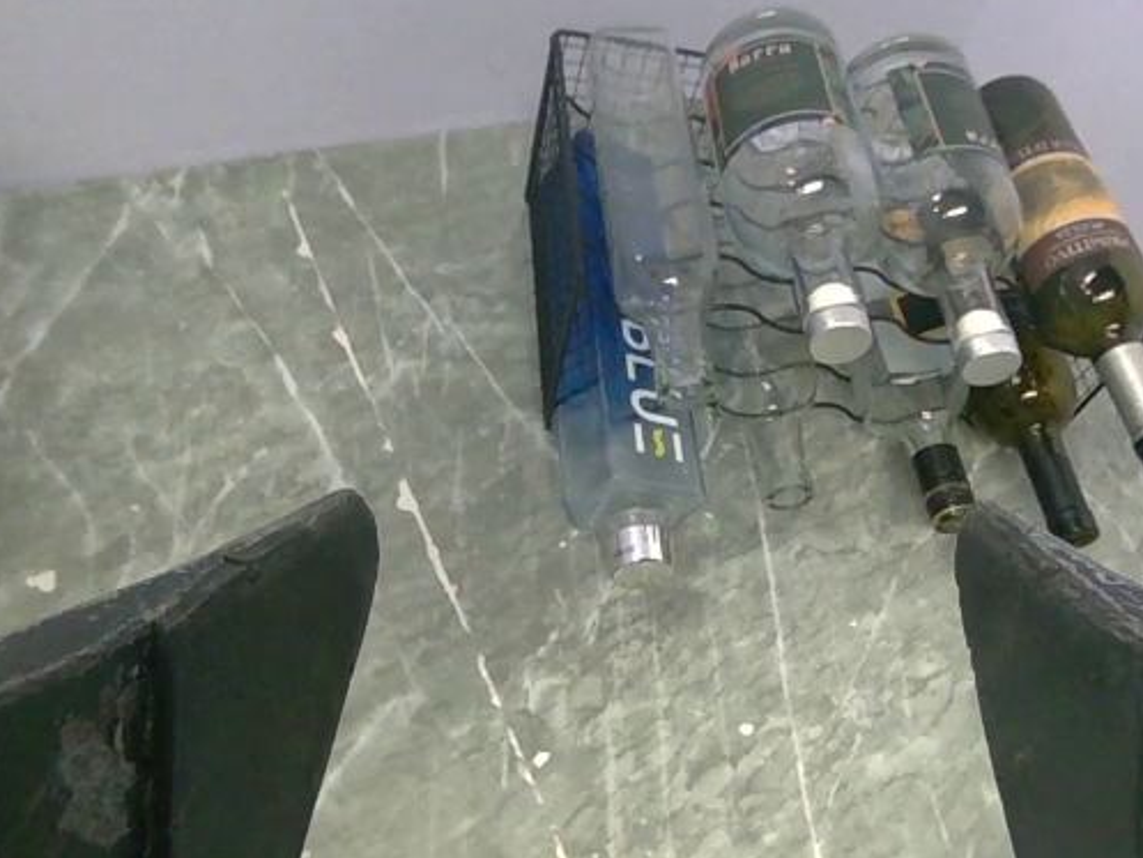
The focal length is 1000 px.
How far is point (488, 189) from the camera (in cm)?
71.9
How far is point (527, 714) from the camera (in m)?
0.512
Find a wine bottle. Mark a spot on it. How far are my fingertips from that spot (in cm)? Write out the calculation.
Where the fingertips would meet: pixel (662, 509), depth ≈ 14.9 cm
Wine bottle: pixel (789, 150), depth ≈ 53.9 cm
Ahead = object depth - fingertip depth = 53.9 - 14.9 = 39.0 cm
Right of the fingertips ≈ 5.3 cm
Down from the fingertips ≈ -14.9 cm
Straight-line distance = √(ahead² + right² + down²) = √(39.0² + 5.3² + (-14.9)²) = 42.1 cm
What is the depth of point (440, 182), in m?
0.710
